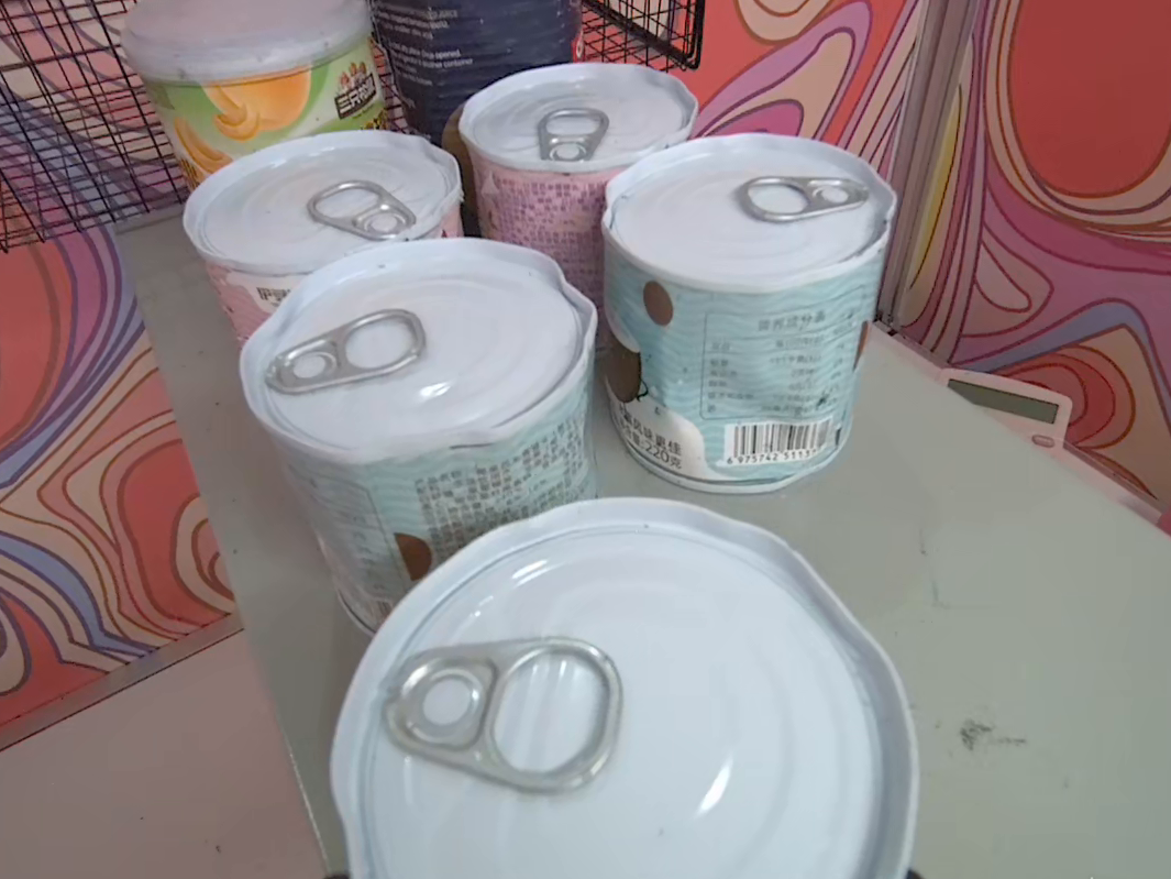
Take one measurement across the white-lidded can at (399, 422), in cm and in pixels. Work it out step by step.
Actual size ~ 6.9 cm
Edge pixels: (289, 475), (594, 329)
Size in the image = sqrt((594 - 289)**2 + (475 - 329)**2) = 338 px
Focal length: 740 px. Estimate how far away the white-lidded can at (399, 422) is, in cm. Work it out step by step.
Distance = focal length * actual size / size in the image = 740 * 6.9 / 338 = 15.1 cm
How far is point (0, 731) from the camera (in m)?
0.587
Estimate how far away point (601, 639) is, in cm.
9.4
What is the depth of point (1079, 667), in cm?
16.9
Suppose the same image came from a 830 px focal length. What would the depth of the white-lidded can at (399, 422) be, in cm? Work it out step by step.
Distance = focal length * actual size / size in the image = 830 * 6.9 / 338 = 16.9 cm
